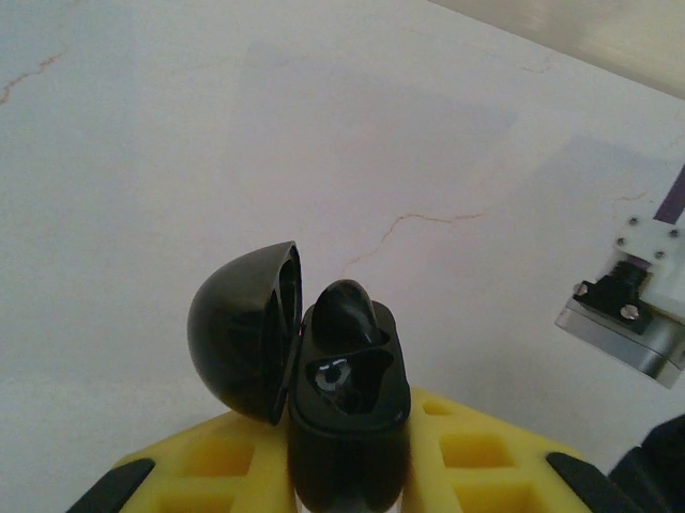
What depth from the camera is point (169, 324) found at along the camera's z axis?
0.18 m

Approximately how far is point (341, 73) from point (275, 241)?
0.16m

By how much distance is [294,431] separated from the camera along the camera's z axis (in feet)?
0.21

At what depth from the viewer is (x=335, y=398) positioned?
0.07 meters

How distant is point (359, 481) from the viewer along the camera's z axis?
0.211ft

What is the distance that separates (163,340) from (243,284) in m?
0.12

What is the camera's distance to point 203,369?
0.218 ft

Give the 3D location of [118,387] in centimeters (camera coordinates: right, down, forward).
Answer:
(-8.5, 5.0, 15.7)

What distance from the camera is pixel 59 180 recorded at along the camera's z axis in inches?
7.41

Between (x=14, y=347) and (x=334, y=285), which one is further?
(x=14, y=347)

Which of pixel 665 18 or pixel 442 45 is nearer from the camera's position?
pixel 442 45

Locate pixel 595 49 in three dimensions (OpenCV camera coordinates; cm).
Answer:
(32.9, -26.9, 54.3)

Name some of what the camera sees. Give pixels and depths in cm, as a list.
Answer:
- seated earbud (345, 311): 8.5 cm
- charging case (348, 395): 7.5 cm

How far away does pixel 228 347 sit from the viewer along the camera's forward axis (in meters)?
0.06

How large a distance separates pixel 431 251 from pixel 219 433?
0.660 feet

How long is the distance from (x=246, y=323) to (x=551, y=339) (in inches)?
9.56

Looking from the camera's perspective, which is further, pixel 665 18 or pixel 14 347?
pixel 665 18

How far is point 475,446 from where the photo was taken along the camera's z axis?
0.07 metres
